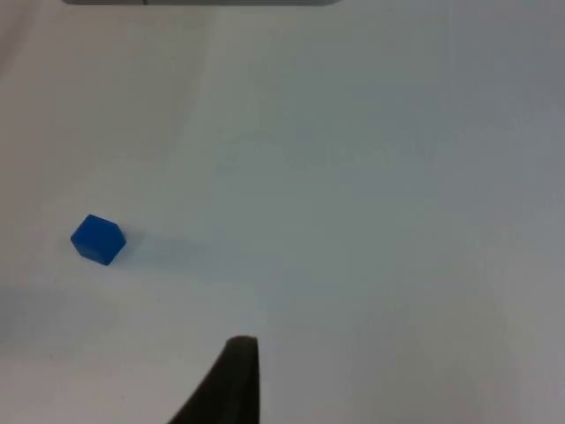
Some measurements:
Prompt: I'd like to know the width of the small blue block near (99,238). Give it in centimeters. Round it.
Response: about 4 centimeters

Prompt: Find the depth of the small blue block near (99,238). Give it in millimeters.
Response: about 456 millimeters

